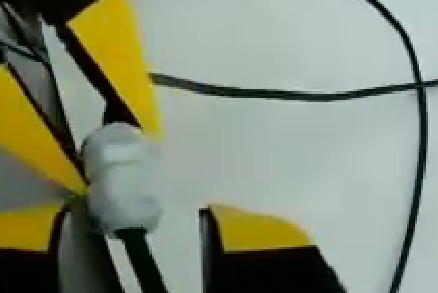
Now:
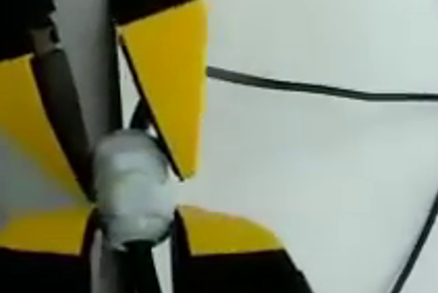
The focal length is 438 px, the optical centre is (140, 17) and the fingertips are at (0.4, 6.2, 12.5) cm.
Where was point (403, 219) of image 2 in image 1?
[390, 208]
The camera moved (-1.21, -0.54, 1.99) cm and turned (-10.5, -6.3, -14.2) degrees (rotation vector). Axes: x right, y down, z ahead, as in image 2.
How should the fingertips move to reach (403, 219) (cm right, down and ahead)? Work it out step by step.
Same point in image 1: (390, 208)
Lens distortion: too large to triangulate
Depth ≈ 25.4 cm
Right of the camera ≈ 19.3 cm
Down from the camera ≈ 14.8 cm
Offset = (right, down, depth) - fingertips = (19.3, 14.8, 25.4) - (0.4, 6.2, 12.5) = (18.9, 8.6, 12.9) cm
Between the fingers? no
